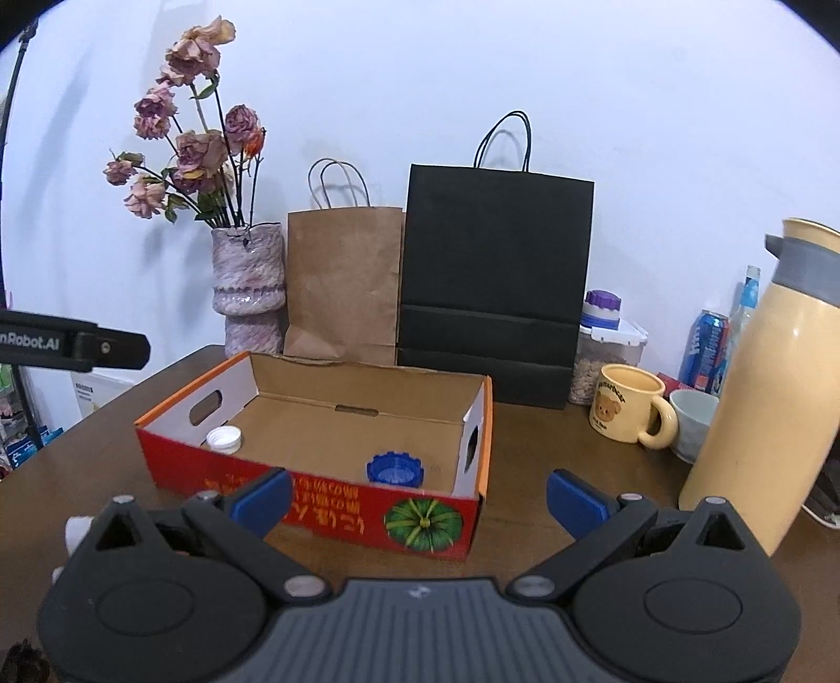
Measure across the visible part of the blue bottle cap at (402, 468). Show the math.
Real span ≈ 5.6 cm
Endpoints: (366, 465), (424, 471)
Apparent span = √((424 - 366)² + (471 - 465)²) = 58 px
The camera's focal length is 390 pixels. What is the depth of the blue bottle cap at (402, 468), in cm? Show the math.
Distance from the camera = focal length × real span / apparent span = 390 × 5.6 / 58 = 37.7 cm
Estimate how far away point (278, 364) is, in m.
0.502
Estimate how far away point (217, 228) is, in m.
0.559
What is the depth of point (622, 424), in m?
0.454
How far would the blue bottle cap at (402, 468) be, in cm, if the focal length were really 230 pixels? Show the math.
Distance from the camera = focal length × real span / apparent span = 230 × 5.6 / 58 = 22.2 cm
